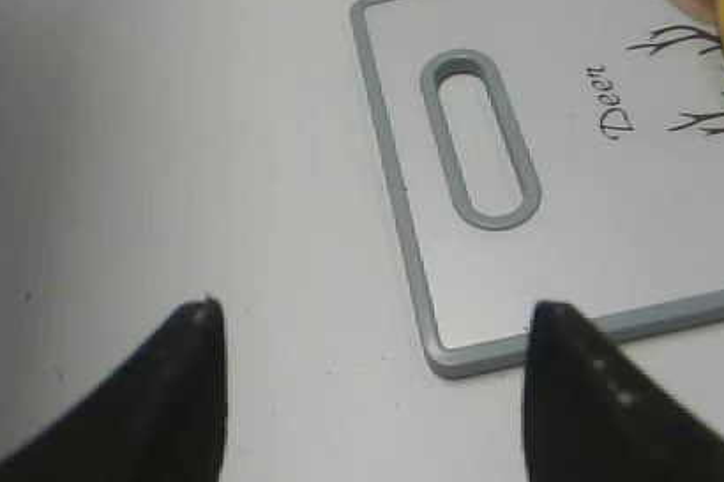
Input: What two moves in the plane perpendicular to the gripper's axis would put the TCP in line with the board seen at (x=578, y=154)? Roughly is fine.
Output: 96mm right and 72mm down
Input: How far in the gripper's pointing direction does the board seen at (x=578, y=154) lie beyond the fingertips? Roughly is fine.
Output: 264mm
